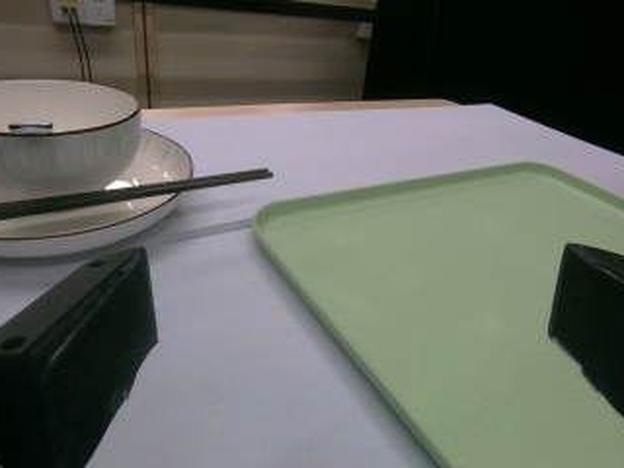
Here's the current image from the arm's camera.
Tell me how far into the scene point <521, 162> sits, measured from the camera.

Roughly 47.1 centimeters from the viewpoint.

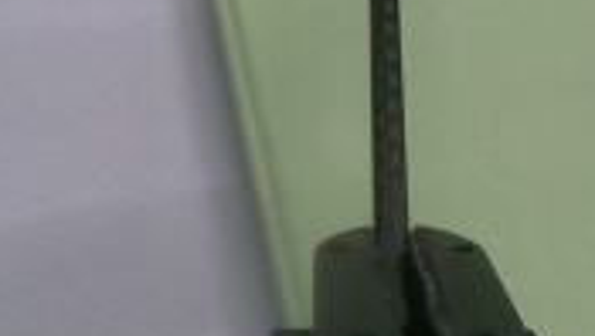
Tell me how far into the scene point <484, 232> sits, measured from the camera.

Roughly 16.9 centimeters from the viewpoint.

